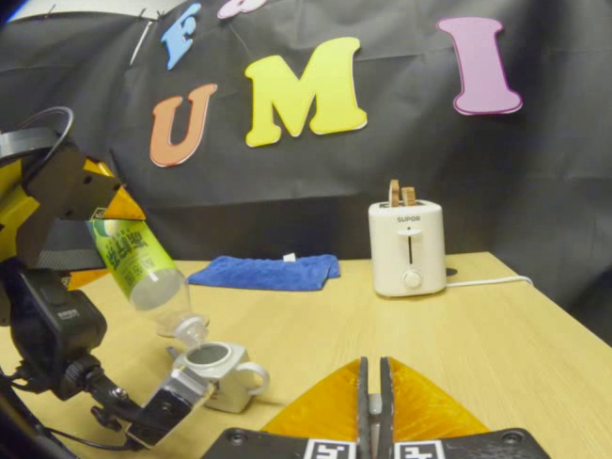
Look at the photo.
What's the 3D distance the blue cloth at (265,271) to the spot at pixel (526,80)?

30.4 in

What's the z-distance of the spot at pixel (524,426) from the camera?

5.1 in

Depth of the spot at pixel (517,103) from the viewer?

18.3 in

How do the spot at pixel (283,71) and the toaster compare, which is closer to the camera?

the toaster

